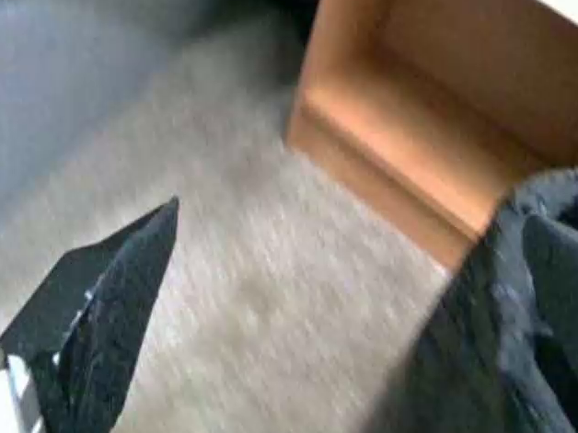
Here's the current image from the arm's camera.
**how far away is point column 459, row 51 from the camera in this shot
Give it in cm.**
It's 80.5 centimeters away.

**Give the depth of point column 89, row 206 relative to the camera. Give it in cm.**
Roughly 48.6 centimeters.

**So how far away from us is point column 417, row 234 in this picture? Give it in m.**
It's about 0.605 meters away.

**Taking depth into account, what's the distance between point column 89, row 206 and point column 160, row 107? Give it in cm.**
The distance is about 18.1 centimeters.

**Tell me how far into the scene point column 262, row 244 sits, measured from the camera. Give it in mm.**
Roughly 528 millimeters.

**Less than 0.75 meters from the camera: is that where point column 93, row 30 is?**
Yes

